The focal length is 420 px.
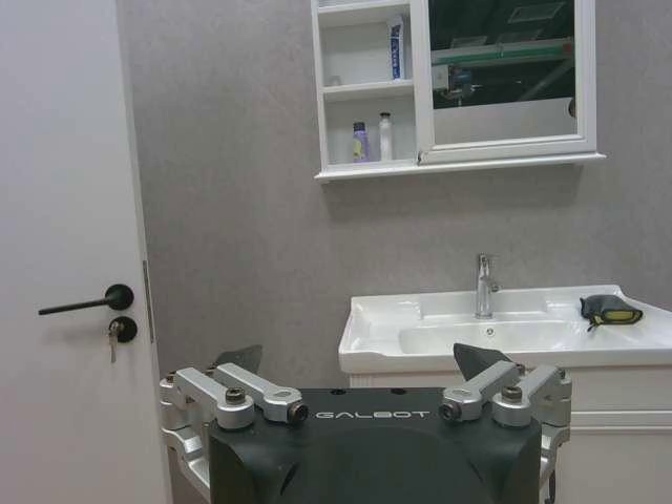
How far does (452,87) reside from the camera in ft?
3.81

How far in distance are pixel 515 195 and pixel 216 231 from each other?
37.30 inches

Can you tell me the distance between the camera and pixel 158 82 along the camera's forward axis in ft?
4.39

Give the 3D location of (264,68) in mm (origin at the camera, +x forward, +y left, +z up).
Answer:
(1296, 230, 593)

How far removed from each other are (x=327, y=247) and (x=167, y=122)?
2.179 ft

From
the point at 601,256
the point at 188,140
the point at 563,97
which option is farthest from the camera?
the point at 188,140

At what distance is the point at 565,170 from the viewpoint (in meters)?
1.22

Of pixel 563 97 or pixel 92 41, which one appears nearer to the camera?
pixel 92 41

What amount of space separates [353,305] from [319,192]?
369 mm

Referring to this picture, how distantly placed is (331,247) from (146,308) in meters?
0.65

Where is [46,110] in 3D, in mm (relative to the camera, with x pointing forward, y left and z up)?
(766, 544, 274)

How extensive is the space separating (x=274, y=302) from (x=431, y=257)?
1.720 feet

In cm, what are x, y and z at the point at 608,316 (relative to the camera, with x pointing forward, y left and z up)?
(107.3, -71.1, -15.6)

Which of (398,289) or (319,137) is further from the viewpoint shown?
(398,289)

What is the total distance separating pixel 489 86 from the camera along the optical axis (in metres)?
1.16

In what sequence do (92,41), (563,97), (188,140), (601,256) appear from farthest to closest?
1. (188,140)
2. (601,256)
3. (563,97)
4. (92,41)

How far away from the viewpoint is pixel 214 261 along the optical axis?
4.489 feet

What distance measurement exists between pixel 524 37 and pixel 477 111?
232 millimetres

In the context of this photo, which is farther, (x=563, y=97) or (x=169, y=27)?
(x=169, y=27)

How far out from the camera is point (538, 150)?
1129mm

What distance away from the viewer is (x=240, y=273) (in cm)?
136.2

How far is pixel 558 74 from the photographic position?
3.711 ft

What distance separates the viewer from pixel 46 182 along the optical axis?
2.547 ft
